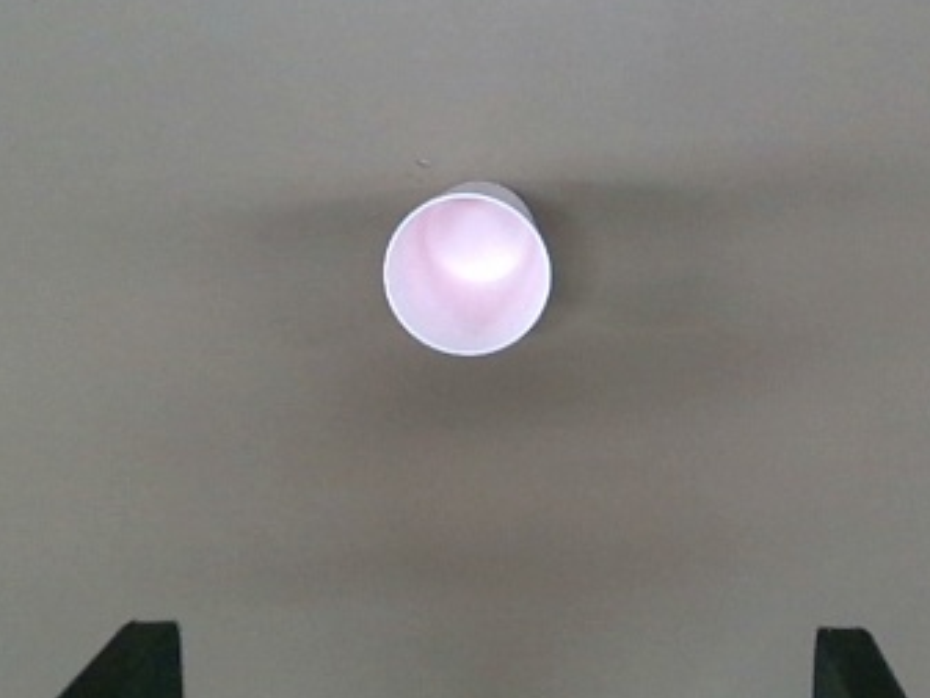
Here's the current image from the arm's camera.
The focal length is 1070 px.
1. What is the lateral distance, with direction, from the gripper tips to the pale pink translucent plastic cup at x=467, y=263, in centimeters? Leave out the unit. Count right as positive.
-4.4
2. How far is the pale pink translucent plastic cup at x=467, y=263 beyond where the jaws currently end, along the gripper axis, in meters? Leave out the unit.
0.393
